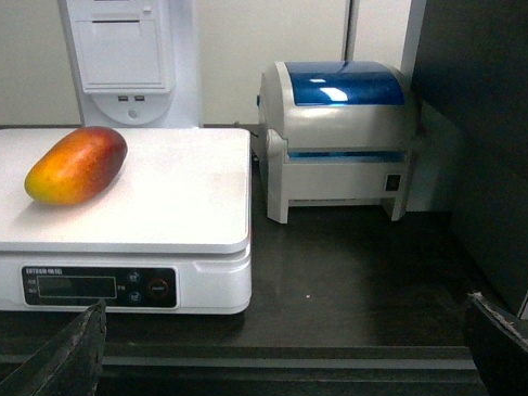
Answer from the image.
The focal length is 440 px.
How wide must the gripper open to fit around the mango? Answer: 0.057 meters.
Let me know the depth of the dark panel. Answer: 0.314 meters.
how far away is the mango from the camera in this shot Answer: 0.386 meters.
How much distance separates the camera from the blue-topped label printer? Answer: 0.491 meters.
